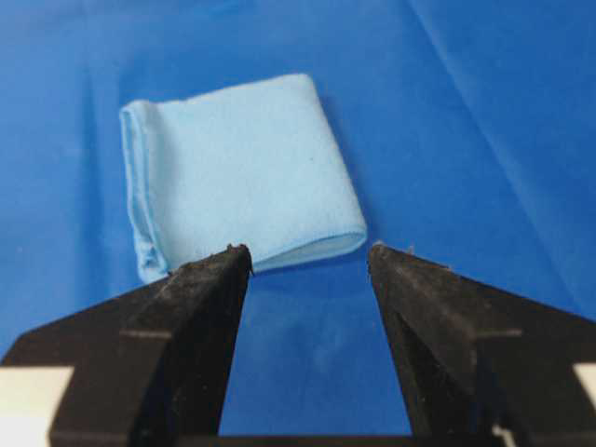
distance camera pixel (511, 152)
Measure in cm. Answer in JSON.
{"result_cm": 41.8}
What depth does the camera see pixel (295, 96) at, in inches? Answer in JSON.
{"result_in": 17.4}
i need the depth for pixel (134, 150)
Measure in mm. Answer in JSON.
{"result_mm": 425}
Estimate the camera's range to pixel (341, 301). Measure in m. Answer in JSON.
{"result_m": 0.357}
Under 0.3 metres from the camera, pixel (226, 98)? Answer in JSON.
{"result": false}
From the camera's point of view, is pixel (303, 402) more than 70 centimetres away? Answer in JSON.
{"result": false}
